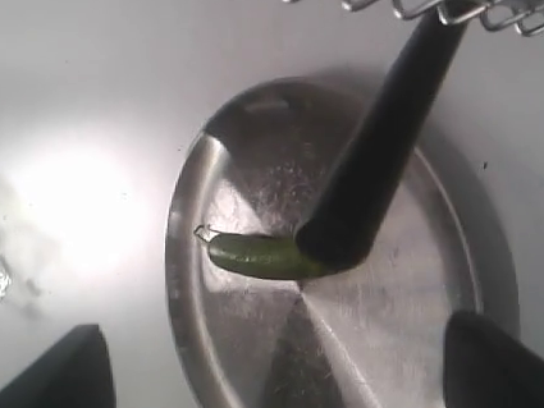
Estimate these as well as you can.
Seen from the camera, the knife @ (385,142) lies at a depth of 0.151 metres.
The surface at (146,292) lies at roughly 0.503 metres from the camera.
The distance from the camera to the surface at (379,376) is 0.337 metres.
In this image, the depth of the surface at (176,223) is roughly 0.452 metres.
